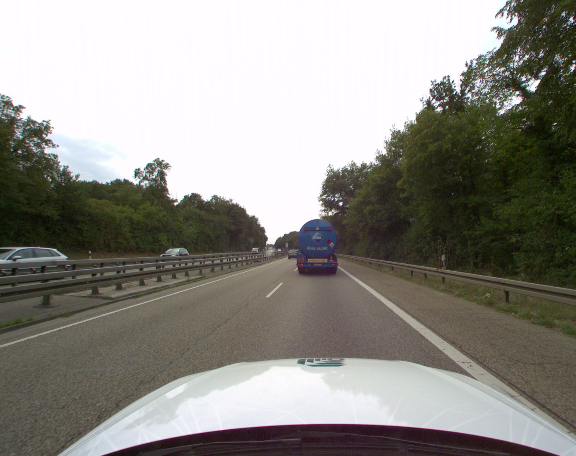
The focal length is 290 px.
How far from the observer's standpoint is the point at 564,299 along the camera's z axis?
5230mm

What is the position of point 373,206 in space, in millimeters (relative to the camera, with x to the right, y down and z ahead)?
(10225, -2414, 33465)

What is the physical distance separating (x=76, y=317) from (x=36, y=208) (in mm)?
25528

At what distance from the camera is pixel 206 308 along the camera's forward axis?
307 inches

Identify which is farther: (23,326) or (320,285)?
(320,285)

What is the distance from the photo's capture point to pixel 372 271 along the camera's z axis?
68.1 ft

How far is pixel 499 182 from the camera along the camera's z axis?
57.7 feet

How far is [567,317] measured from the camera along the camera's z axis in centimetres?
505

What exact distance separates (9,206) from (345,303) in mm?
25085

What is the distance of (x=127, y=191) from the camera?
75.7 meters

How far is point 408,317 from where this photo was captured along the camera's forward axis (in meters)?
5.95

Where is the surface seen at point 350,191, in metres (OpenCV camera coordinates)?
(13.18, -7.38, 59.49)

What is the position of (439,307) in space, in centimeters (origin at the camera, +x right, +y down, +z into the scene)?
(387, 199, 691)

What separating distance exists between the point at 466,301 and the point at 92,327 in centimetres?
901

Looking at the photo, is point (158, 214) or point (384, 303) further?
point (158, 214)

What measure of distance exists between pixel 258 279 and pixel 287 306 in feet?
28.0

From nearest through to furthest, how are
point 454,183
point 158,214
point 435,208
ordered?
point 454,183 → point 435,208 → point 158,214

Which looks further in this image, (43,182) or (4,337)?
(43,182)

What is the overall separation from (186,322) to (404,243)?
22878 millimetres

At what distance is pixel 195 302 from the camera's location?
891cm

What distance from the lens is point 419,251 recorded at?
23.0 meters

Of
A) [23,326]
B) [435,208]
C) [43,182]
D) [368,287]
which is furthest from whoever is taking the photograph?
[43,182]

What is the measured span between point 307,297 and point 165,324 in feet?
14.2
